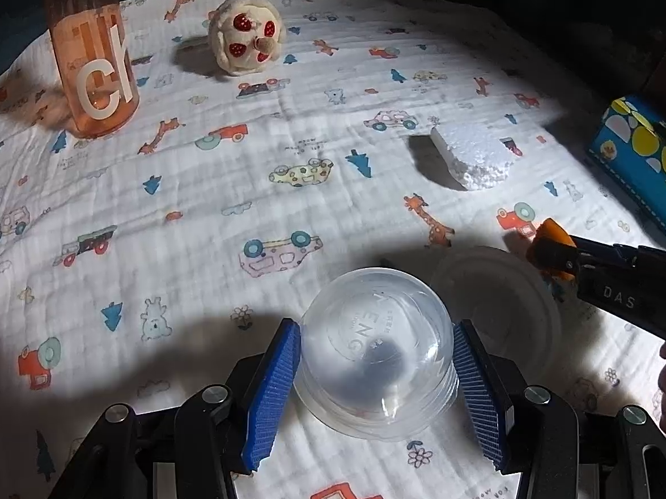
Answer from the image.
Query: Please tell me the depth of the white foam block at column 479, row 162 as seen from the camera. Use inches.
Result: 10.6 in
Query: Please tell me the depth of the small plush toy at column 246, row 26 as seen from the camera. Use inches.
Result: 10.9 in
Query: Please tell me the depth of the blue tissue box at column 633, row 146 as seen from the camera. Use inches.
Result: 12.1 in
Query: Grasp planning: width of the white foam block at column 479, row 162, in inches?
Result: 2.7 in
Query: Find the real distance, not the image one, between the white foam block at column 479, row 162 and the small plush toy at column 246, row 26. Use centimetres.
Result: 25.3 cm
